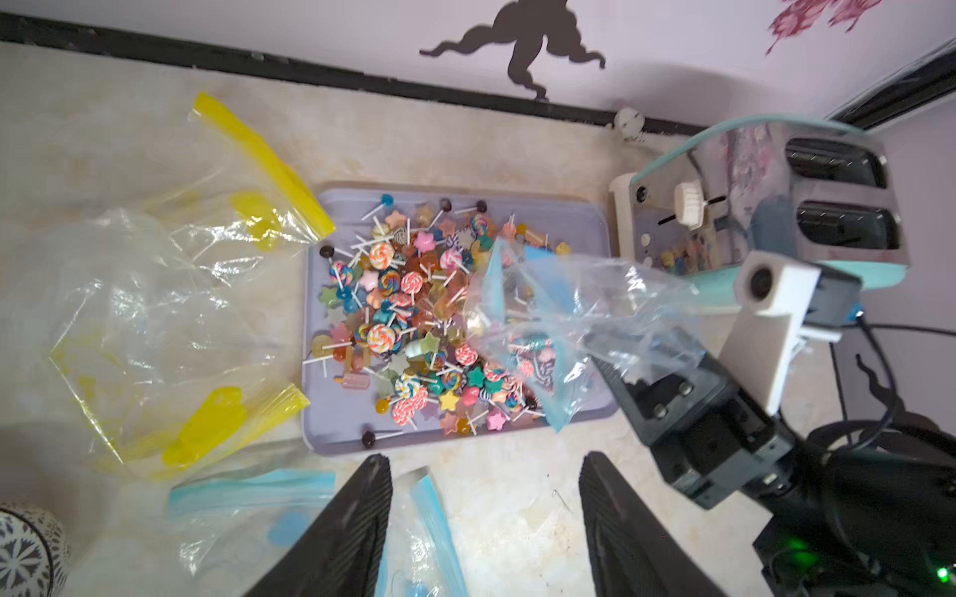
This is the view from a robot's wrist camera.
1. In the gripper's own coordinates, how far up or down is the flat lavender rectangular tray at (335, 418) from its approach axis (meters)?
down: 0.182 m
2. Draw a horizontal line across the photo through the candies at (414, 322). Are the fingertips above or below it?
below
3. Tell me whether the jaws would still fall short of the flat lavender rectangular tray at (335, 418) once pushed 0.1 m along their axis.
yes
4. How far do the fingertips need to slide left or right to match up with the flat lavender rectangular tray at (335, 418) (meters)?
left: 0.150 m
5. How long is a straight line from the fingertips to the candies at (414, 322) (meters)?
0.265 m
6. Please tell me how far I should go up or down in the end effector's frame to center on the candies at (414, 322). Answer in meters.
down: 0.099 m
